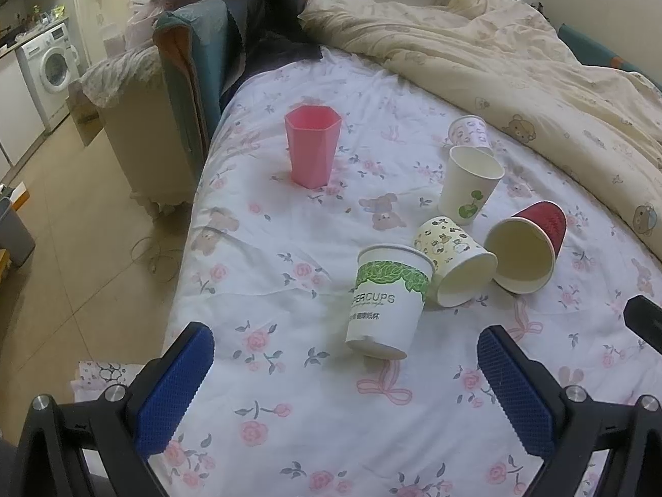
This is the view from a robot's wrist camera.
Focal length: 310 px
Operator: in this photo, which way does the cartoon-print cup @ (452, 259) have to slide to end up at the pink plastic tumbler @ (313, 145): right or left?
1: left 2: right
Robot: 1
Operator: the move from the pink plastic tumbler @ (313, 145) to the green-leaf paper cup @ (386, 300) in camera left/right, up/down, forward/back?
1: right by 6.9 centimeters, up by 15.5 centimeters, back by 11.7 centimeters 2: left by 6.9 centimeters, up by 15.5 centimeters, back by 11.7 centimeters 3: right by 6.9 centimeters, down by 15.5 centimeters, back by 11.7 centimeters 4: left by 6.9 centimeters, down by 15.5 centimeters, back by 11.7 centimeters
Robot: 3
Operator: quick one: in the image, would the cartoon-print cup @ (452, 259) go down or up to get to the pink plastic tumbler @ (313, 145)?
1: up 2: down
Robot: 1
